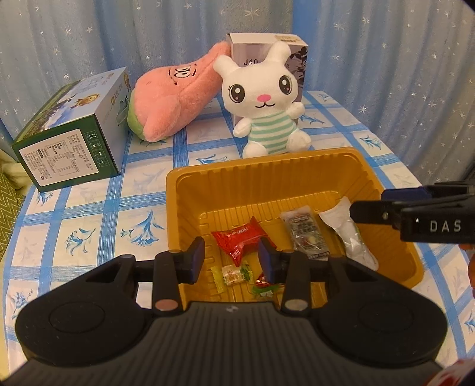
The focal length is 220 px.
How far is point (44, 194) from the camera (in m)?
0.328
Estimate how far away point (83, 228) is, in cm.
28.4
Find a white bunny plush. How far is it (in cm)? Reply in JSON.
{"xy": [259, 93], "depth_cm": 30.4}
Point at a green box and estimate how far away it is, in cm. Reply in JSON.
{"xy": [73, 142], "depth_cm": 28.6}
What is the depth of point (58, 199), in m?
0.321
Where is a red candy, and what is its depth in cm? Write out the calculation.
Location: (236, 241)
Edges: (223, 250), (263, 229)
Size in pixels = √((263 − 223)² + (250 − 229)²) = 45 px
Real size ≈ 5.4 cm
Depth = focal length × real size / size in pixels = 220 × 5.4 / 45 = 26.4 cm
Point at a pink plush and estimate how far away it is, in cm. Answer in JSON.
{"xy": [169, 97], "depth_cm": 35.2}
